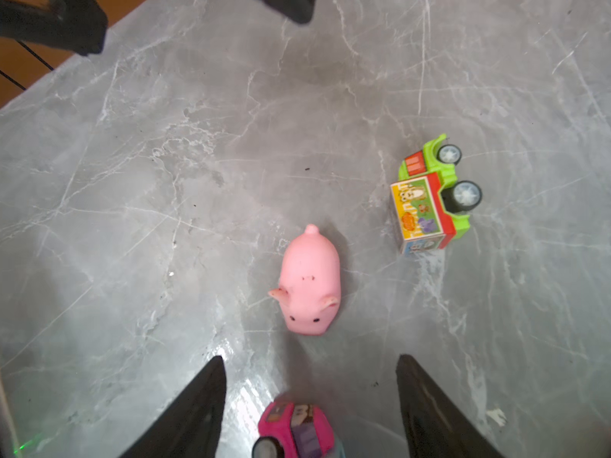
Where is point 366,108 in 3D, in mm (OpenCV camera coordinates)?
(42, -78, 173)

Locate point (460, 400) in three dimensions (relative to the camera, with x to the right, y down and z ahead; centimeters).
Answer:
(7.2, 7.4, 12.0)

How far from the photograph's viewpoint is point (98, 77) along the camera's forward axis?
8.88 inches

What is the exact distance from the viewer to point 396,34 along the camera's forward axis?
0.187 meters

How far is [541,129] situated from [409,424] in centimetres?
17.0

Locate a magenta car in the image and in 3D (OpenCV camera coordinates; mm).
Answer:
(296, 430), at (-3, 75, 105)

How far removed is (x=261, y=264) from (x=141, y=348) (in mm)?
80

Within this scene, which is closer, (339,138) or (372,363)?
(372,363)

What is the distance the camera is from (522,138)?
0.490 feet

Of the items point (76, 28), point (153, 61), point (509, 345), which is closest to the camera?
point (76, 28)

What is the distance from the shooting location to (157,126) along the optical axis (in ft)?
0.650

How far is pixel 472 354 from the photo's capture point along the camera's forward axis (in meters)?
0.124

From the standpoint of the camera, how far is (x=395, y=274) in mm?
140

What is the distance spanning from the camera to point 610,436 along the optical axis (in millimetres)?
107

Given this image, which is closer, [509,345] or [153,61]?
[509,345]

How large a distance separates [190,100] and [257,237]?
0.123 metres

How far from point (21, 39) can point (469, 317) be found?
0.202 m

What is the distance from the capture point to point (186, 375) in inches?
5.61
